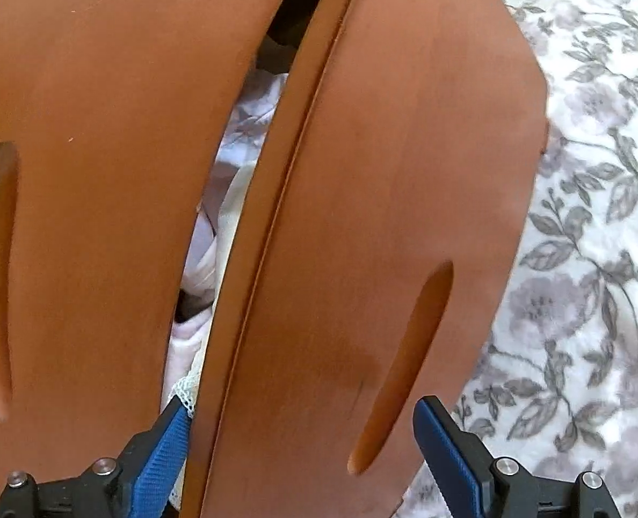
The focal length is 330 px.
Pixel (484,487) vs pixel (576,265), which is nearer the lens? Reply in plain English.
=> Looks like pixel (484,487).
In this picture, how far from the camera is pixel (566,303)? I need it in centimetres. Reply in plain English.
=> Maybe 19.9 cm.
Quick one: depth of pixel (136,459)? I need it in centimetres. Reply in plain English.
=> 6.5 cm or so.
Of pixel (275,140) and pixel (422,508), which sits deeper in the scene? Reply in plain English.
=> Pixel (422,508).
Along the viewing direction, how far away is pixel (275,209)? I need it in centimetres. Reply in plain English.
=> About 8.4 cm.
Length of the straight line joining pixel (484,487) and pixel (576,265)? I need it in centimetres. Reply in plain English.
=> My estimate is 22.0 cm.
